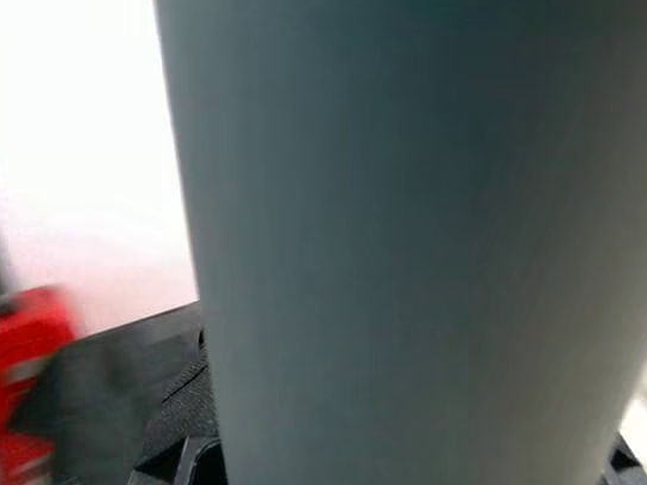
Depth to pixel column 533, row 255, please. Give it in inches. Approximately 1.7 inches.
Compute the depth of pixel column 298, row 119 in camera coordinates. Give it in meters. It's roughly 0.041 meters from the lens.
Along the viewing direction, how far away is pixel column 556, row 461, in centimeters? About 5.7 centimeters.
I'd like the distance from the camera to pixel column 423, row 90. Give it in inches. 1.5 inches from the camera.
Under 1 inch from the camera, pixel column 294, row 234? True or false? False
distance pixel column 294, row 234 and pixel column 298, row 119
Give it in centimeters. 1.1 centimeters or so.
